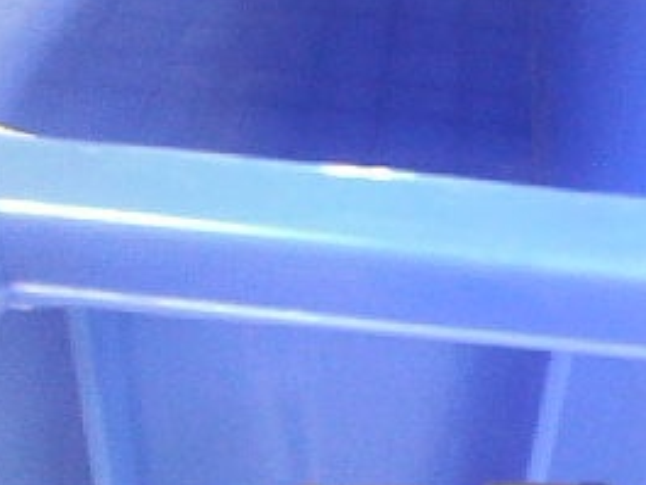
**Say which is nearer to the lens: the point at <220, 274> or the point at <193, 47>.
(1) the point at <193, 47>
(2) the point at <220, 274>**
2

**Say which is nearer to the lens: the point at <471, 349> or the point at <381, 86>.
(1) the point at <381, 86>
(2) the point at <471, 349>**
2

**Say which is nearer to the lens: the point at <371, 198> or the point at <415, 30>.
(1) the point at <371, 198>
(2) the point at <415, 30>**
1

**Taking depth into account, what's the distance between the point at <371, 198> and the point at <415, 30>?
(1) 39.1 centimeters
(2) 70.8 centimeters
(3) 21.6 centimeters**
1

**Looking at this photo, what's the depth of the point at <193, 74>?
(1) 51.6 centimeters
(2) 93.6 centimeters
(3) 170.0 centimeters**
1

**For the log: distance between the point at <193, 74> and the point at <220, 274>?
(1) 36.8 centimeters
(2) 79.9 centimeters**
1

